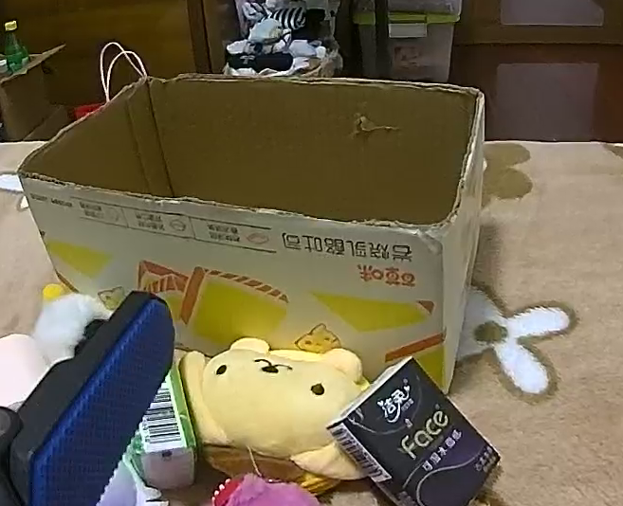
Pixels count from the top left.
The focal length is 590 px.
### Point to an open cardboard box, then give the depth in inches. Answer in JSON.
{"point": [271, 229], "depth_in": 9.9}

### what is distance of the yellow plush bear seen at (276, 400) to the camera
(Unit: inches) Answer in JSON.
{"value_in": 10.1}

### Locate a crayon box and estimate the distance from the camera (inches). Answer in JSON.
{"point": null, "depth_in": null}

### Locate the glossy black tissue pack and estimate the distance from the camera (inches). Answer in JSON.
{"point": [418, 447], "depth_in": 8.9}

